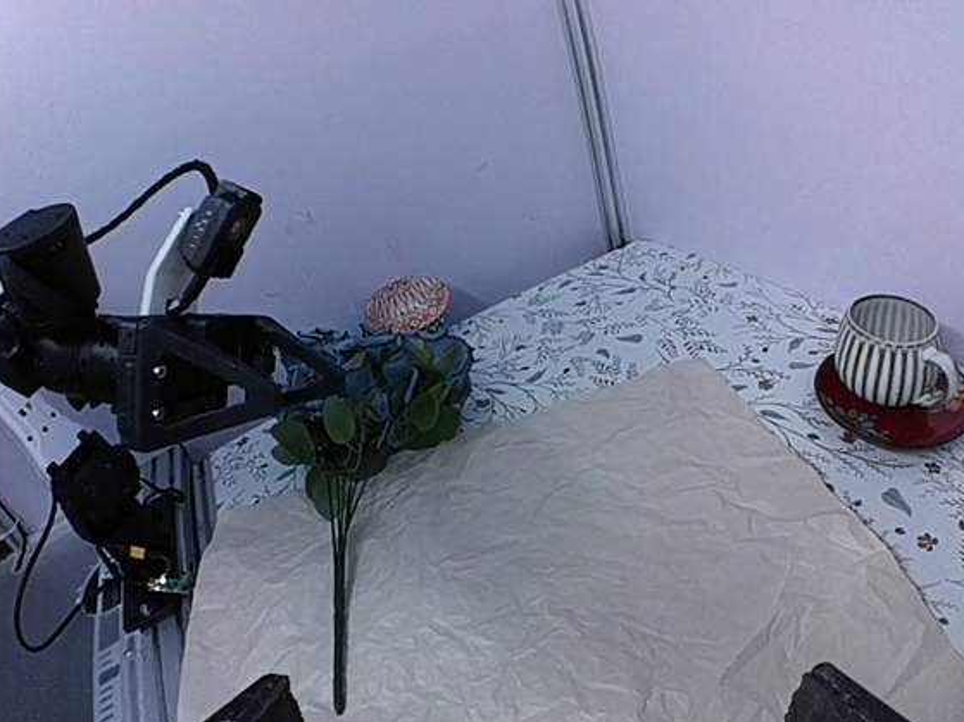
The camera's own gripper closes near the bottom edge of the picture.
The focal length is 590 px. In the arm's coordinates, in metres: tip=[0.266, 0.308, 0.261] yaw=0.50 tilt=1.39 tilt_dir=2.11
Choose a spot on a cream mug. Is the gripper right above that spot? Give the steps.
Cream mug: pixel (890, 361)
Where the gripper would land: below the picture
Offset right in the picture ~ 0.258 m
Offset up in the picture ~ 0.320 m
Picture right, in the arm's axes = (cos(yaw), sin(yaw)) = (cos(0.50), sin(0.50)) = (0.878, 0.479)
Picture up, in the arm's axes = (-sin(yaw), cos(yaw)) = (-0.479, 0.878)
Move = offset right * picture right + offset up * picture up = 0.258 * (0.878, 0.479) + 0.320 * (-0.479, 0.878) = (0.073, 0.405) m
Target = tip + move = (0.266, 0.308) + (0.073, 0.405) = (0.339, 0.713) m
Length of the move = sqrt(0.073**2 + 0.405**2) = 0.412 m
Lined up (within 0.02 m)? 0.412 >= 0.02, so no
